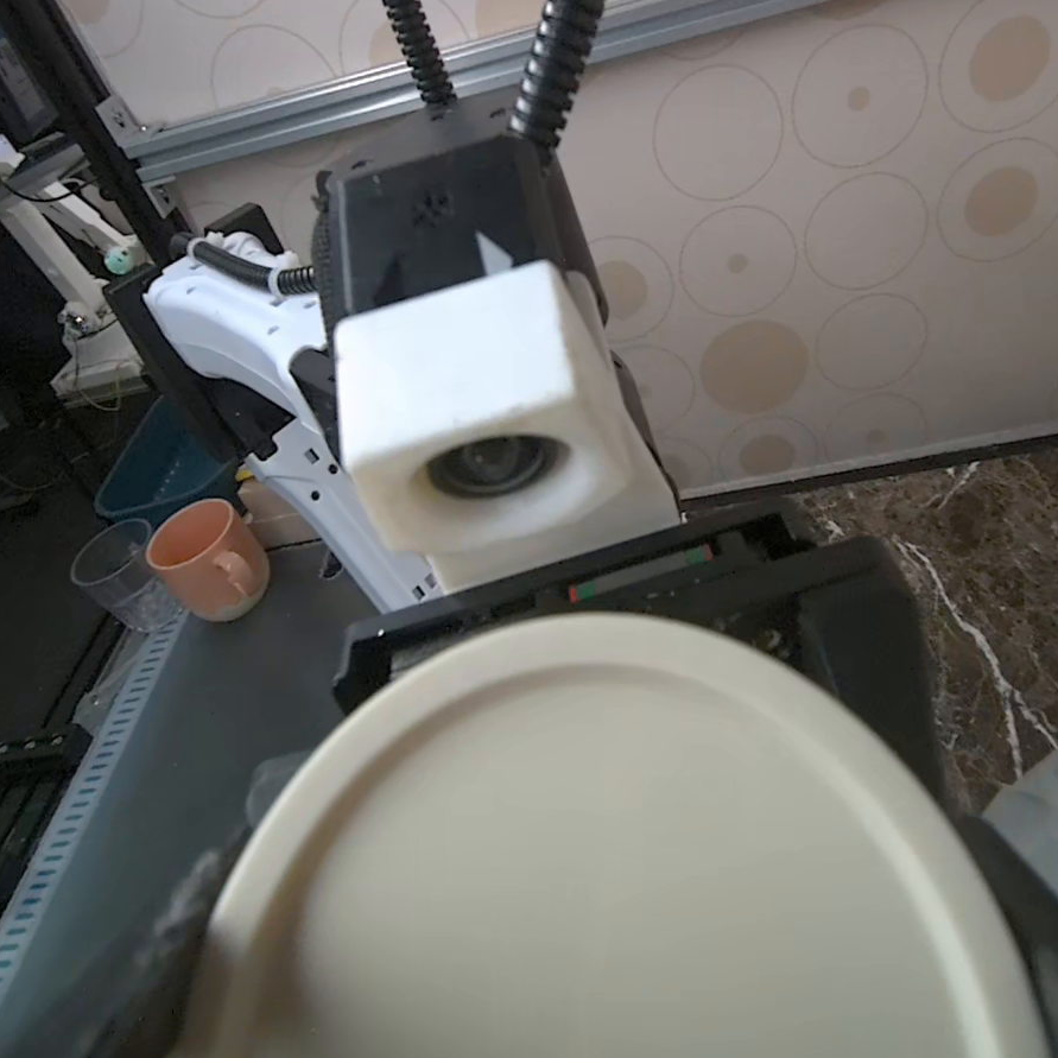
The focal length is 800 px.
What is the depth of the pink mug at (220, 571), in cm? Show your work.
Actual span: about 11.7 cm
Opposite edges: (176, 514), (248, 608)
Apparent span = sqrt((248 - 176)^2 + (608 - 514)^2) = 118 px
Depth = focal length * actual span / apparent span = 800 * 11.7 / 118 = 79.3 cm
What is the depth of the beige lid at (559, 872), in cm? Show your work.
Actual span: about 7.1 cm
Opposite edges: (234, 872), (976, 872)
Apparent span = 976 - 234 = 742 px
Depth = focal length * actual span / apparent span = 800 * 7.1 / 742 = 7.7 cm
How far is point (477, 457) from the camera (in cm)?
10.9
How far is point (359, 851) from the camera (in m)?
0.080
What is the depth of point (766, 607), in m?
0.148
